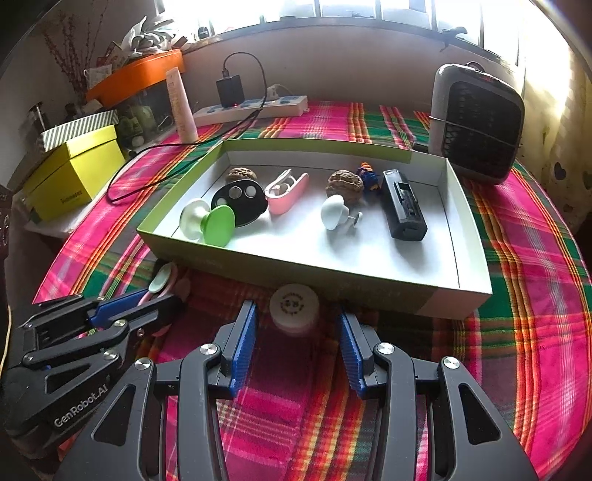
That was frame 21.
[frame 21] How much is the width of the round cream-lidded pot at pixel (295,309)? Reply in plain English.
Approximately 26mm.
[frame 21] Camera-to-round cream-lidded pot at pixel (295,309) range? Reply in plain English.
Maybe 115mm.
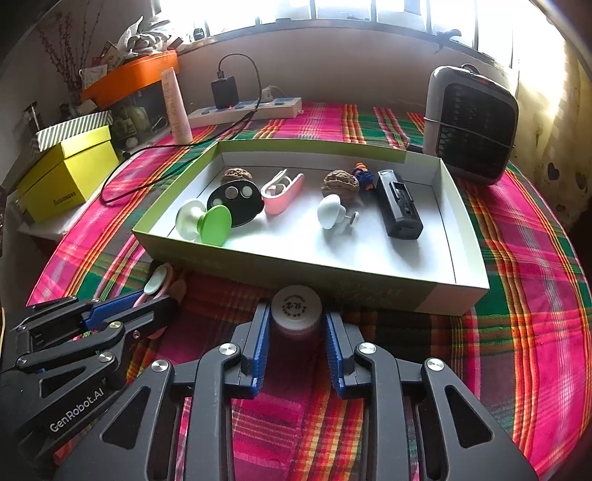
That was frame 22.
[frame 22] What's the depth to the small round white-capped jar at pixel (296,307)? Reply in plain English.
113mm.
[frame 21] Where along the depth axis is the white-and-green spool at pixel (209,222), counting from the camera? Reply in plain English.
Roughly 146mm.
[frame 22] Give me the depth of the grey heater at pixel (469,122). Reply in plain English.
The depth is 159mm.
